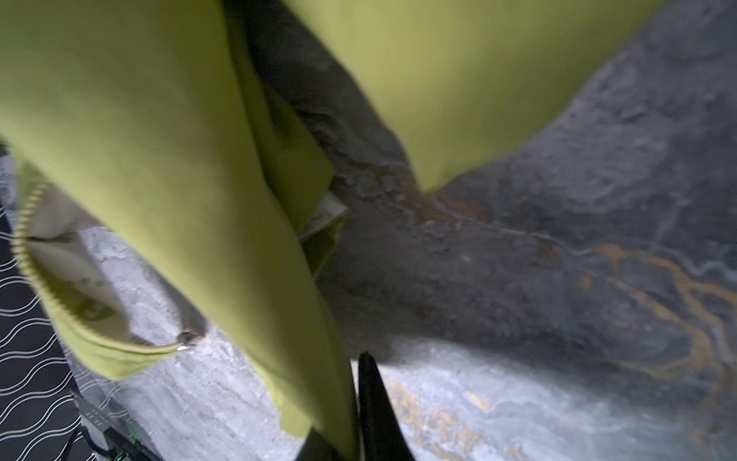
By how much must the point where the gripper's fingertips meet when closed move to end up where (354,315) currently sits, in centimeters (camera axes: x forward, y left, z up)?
(2.8, -0.1, 1.0)

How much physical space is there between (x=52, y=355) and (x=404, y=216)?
0.80 metres

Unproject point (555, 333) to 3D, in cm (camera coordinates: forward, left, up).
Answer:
(8.3, -6.5, -3.3)

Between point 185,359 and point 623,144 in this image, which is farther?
point 185,359

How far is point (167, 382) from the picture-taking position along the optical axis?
0.858 ft

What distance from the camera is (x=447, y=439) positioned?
0.372 feet

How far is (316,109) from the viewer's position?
4.14 inches

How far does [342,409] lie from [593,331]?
7.8 cm

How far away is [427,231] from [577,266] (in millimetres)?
45

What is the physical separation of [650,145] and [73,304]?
10.42 inches

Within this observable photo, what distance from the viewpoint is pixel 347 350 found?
0.13 metres

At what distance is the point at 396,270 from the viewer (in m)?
0.11

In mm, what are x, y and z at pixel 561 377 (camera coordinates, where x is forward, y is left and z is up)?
(85, -69, -48)

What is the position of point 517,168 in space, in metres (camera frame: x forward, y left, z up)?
(0.077, -0.049, 0.016)

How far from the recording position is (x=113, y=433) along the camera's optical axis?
0.41 m

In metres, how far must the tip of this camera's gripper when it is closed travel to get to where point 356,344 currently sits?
0.03

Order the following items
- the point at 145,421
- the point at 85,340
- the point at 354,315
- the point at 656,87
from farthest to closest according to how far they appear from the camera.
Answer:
the point at 145,421, the point at 85,340, the point at 354,315, the point at 656,87

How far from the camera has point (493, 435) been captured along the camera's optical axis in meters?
0.10

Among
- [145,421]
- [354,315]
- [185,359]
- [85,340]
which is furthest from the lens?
[145,421]

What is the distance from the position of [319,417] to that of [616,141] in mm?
100

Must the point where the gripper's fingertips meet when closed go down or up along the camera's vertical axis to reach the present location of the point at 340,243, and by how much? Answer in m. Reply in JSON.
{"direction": "up", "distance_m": 0.042}

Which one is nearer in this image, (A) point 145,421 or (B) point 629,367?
(B) point 629,367

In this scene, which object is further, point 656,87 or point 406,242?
point 406,242

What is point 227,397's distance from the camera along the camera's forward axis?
20.5cm

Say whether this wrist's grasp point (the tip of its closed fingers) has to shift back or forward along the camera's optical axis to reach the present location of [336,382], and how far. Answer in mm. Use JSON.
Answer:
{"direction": "back", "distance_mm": 19}

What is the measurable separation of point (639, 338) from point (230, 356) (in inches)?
8.44

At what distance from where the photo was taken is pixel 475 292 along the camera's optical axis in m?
0.09
